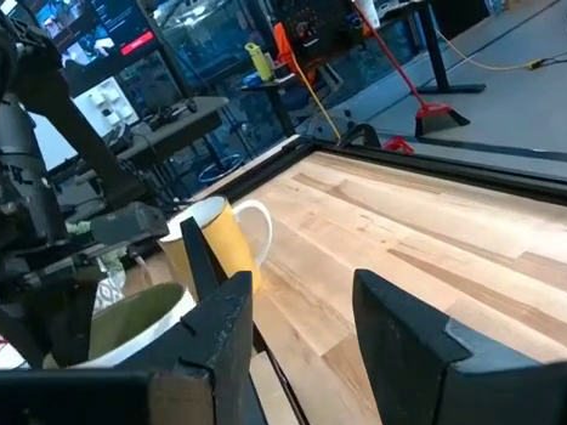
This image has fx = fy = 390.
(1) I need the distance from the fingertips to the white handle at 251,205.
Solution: 36.1 cm
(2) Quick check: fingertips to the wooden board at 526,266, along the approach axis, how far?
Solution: 20.8 cm
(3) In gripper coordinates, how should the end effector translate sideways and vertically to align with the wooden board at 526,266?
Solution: right 21.3 cm; down 10.2 cm
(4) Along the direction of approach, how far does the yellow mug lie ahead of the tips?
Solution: 33.5 cm
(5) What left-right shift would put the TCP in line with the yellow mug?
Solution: left 7.5 cm
